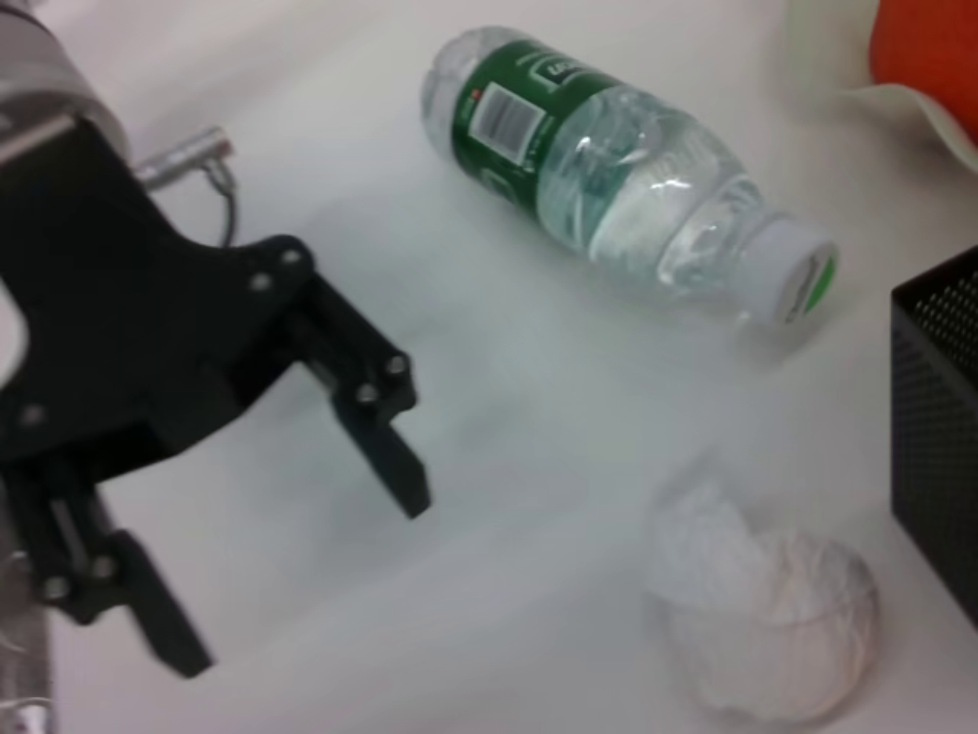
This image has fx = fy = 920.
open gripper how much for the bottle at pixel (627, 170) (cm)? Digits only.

6

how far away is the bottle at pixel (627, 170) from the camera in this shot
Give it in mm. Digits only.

306

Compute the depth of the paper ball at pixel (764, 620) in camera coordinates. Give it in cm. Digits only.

26

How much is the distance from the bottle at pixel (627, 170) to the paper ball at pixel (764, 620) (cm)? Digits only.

15

